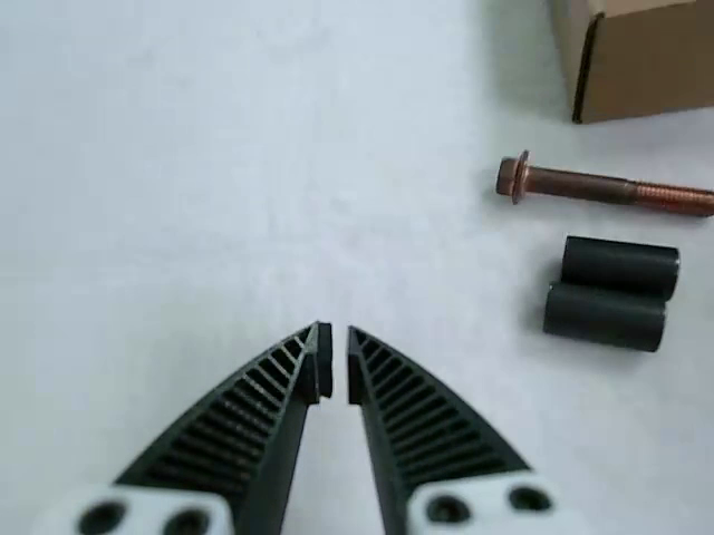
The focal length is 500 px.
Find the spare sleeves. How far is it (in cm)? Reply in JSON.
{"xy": [619, 268], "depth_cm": 16.0}
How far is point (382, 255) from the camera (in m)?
0.202
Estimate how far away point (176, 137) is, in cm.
26.4
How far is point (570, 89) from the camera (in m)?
0.206
